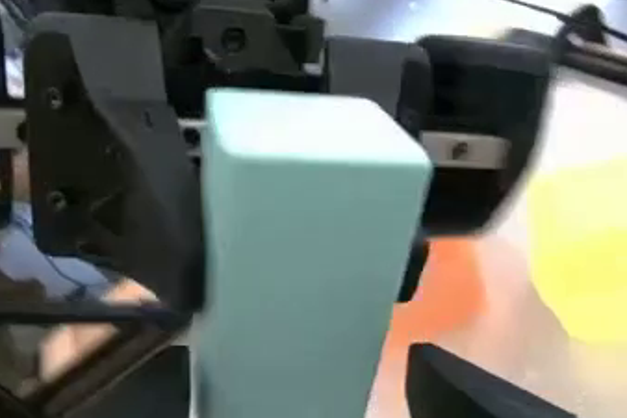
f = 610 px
How close are the fingertips to the light teal block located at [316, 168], distance-wise (cm)? Roughly is fine.
4
